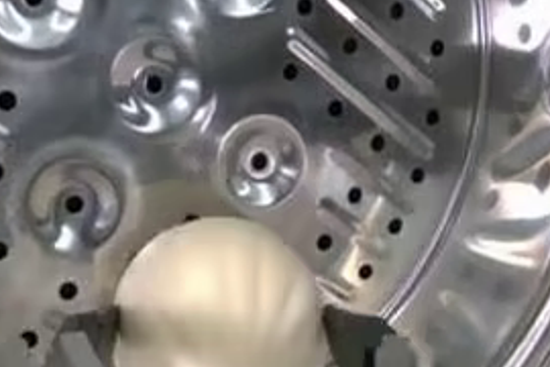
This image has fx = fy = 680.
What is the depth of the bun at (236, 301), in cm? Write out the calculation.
Actual span ≈ 7.3 cm
Edge pixels: (115, 301), (320, 301)
Span in the image = 320 − 115 = 205 px
Depth = focal length × actual span ÷ span in the image = 680 × 7.3 ÷ 205 = 24.2 cm
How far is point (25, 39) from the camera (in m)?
0.23
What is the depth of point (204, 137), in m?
0.25
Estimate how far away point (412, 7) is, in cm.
26.9
